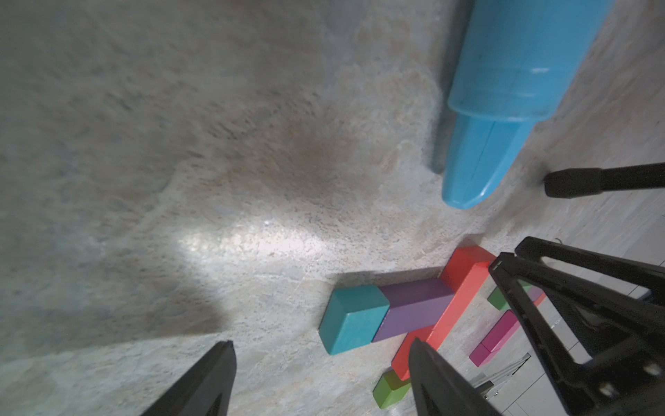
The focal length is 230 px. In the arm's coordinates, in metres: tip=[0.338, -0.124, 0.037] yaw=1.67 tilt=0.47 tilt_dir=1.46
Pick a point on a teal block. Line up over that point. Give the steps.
Teal block: pixel (356, 309)
Where the gripper would land: (302, 303)
Offset right in the image ~ 0.022 m
Offset up in the image ~ -0.001 m
Image right, in the arm's axes = (cos(yaw), sin(yaw)) = (cos(1.67), sin(1.67)) = (-0.099, 0.995)
Image up, in the arm's axes = (-sin(yaw), cos(yaw)) = (-0.995, -0.099)
Move = offset right * image right + offset up * image up = 0.022 * (-0.099, 0.995) + (-0.001) * (-0.995, -0.099) = (-0.001, 0.022) m
New position = tip + move = (0.338, -0.124) + (-0.001, 0.022) = (0.337, -0.102) m
Distance to move = sqrt((-0.001)**2 + 0.022**2) = 0.022 m
Already lined up (within 0.02 m)? 0.022 >= 0.02, so no
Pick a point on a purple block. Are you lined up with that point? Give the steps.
Purple block: pixel (419, 299)
Where the gripper would land: (302, 303)
Offset right in the image ~ 0.067 m
Offset up in the image ~ -0.018 m
Image right, in the arm's axes = (cos(yaw), sin(yaw)) = (cos(1.67), sin(1.67)) = (-0.099, 0.995)
Image up, in the arm's axes = (-sin(yaw), cos(yaw)) = (-0.995, -0.099)
Move = offset right * image right + offset up * image up = 0.067 * (-0.099, 0.995) + (-0.018) * (-0.995, -0.099) = (0.011, 0.068) m
New position = tip + move = (0.338, -0.124) + (0.011, 0.068) = (0.349, -0.056) m
Distance to move = sqrt(0.011**2 + 0.068**2) = 0.069 m
Lined up (within 0.02 m)? 0.069 >= 0.02, so no
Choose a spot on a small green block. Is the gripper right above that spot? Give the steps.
Small green block: pixel (391, 389)
Where the gripper would land: (302, 303)
Offset right in the image ~ 0.070 m
Offset up in the image ~ -0.132 m
Image right, in the arm's axes = (cos(yaw), sin(yaw)) = (cos(1.67), sin(1.67)) = (-0.099, 0.995)
Image up, in the arm's axes = (-sin(yaw), cos(yaw)) = (-0.995, -0.099)
Move = offset right * image right + offset up * image up = 0.070 * (-0.099, 0.995) + (-0.132) * (-0.995, -0.099) = (0.124, 0.083) m
New position = tip + move = (0.338, -0.124) + (0.124, 0.083) = (0.462, -0.041) m
Distance to move = sqrt(0.124**2 + 0.083**2) = 0.149 m
Lined up (within 0.02 m)? 0.149 >= 0.02, so no
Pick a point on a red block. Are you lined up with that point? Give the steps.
Red block: pixel (465, 273)
Where the gripper would land: (302, 303)
Offset right in the image ~ 0.105 m
Offset up in the image ~ -0.015 m (measured parallel to the ground, though from here the point appears above the landing spot)
Image right, in the arm's axes = (cos(yaw), sin(yaw)) = (cos(1.67), sin(1.67)) = (-0.099, 0.995)
Image up, in the arm's axes = (-sin(yaw), cos(yaw)) = (-0.995, -0.099)
Move = offset right * image right + offset up * image up = 0.105 * (-0.099, 0.995) + (-0.015) * (-0.995, -0.099) = (0.005, 0.106) m
New position = tip + move = (0.338, -0.124) + (0.005, 0.106) = (0.343, -0.018) m
Distance to move = sqrt(0.005**2 + 0.106**2) = 0.106 m
Lined up (within 0.02 m)? 0.106 >= 0.02, so no
